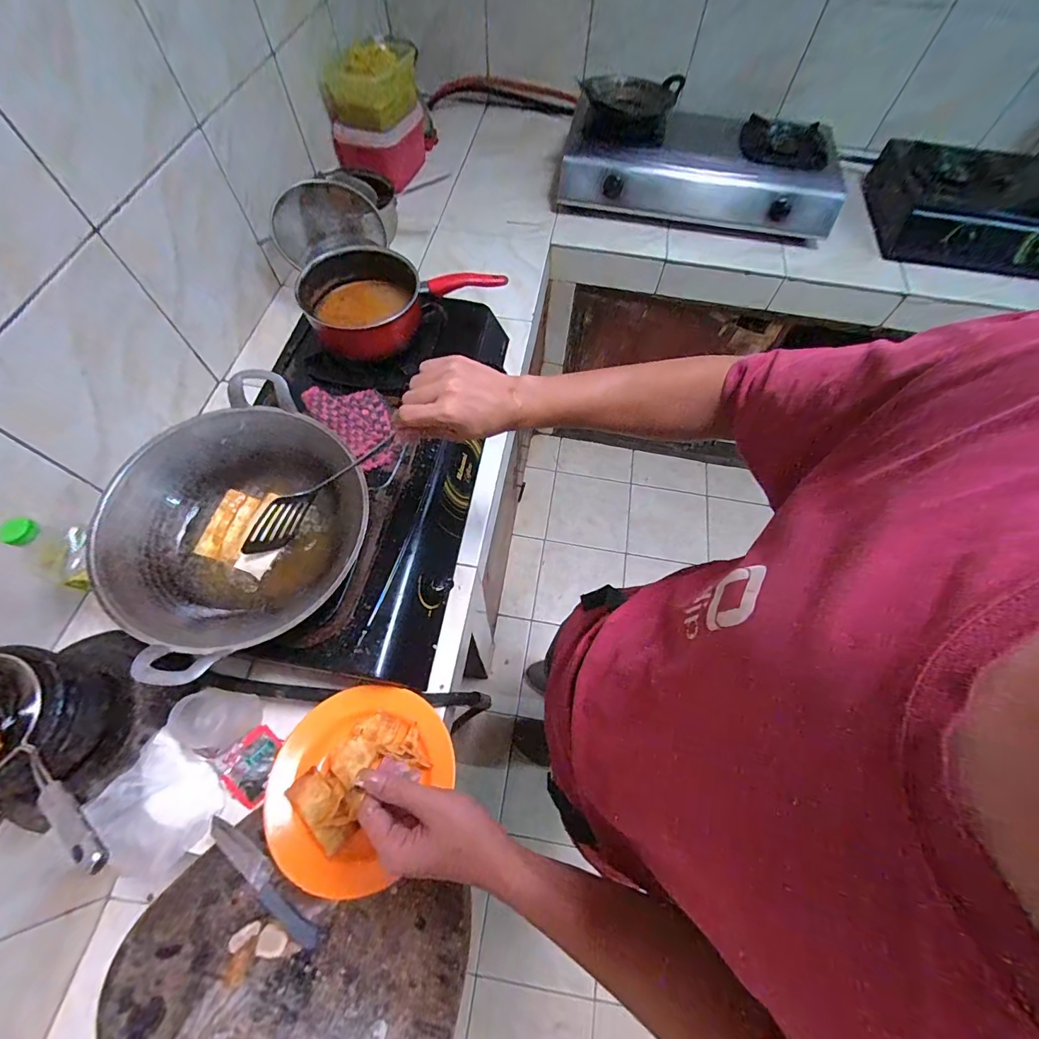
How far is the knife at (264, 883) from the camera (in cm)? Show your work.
Opposite edges: (214, 817), (315, 948)
True size across the line of sight ≈ 19.0 cm
Size in pixels = sqrt((315 - 214)^2 + (948 - 817)^2) = 165 px
Focal length ≈ 440 px
Depth = focal length * true size / size in pixels = 440 * 19.0 / 165 = 50.7 cm
